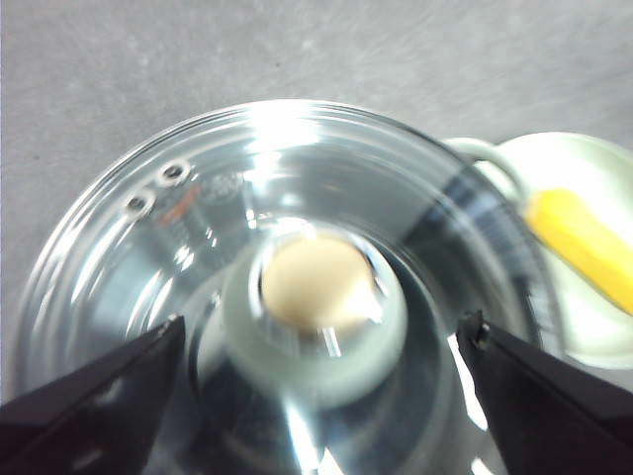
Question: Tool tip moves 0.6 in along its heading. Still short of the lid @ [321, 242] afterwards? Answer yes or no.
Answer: Yes.

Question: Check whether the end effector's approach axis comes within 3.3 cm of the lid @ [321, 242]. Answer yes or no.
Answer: Yes.

